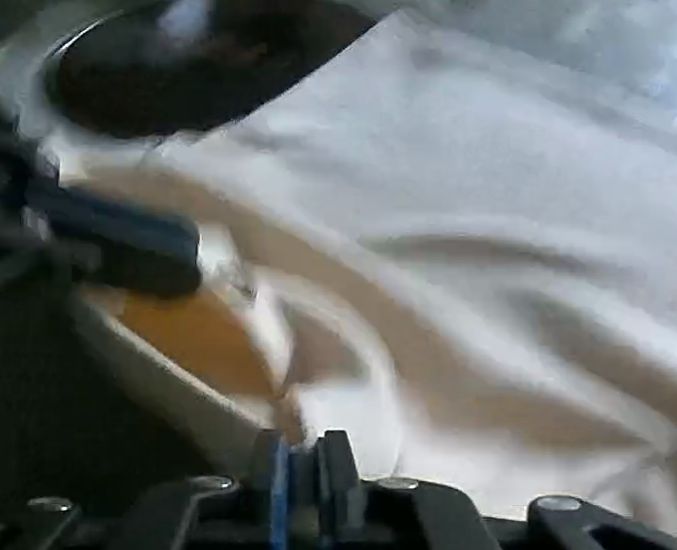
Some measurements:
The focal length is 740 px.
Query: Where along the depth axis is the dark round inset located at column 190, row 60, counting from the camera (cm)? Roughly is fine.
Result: 43 cm
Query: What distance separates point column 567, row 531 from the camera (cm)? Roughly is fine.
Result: 8 cm
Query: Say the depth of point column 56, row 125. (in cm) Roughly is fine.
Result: 38 cm
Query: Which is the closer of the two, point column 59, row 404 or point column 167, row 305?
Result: point column 167, row 305
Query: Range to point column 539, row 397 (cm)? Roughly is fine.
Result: 24 cm
